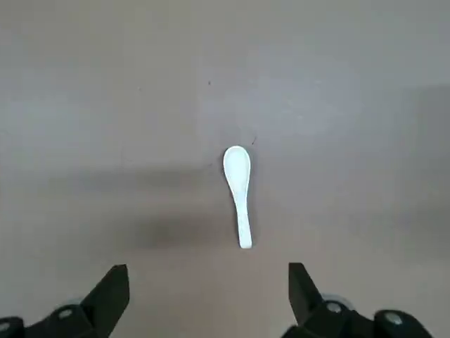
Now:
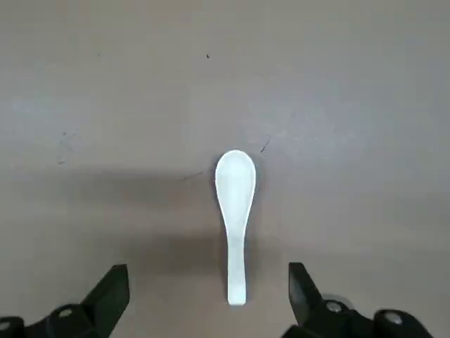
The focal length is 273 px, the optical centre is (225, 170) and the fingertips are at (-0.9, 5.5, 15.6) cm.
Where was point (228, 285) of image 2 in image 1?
[239, 234]
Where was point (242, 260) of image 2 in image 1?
[246, 216]
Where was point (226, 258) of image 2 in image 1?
[235, 217]
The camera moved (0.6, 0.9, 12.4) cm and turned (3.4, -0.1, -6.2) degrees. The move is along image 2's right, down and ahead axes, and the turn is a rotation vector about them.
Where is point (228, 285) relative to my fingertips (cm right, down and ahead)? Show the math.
Same point in image 1: (239, 234)
Lens distortion: small
Without the rotation = (239, 234) rotated by (-3.4, 0.1, 6.2) degrees = (232, 253)
Disparity in y = 253 − 285 = -32 px
Pixels from centre = 253 − 170 = 83 px
Depth = (focal length × move down − pixels from centre × move ahead) / disparity = (273 × 0.9 − 83 × 12.4) / (-32) = (245.7 − 1029.2) / (-32) = -783.5 / (-32) = 24.5 cm
Right of the camera = (x − centre x) × depth / focal length = (228 − 225) × 24.5 / 273 = 0.3 cm
Down from the camera = (y − centre y) × depth / focal length = (285 − 170) × 24.5 / 273 = 10.3 cm
From the fingertips = (right, down, depth) − fingertips = (0.3, 10.3, 24.5) − (-0.9, 5.5, 15.6) = (1.2, 4.8, 8.9) cm
Between the fingers? no
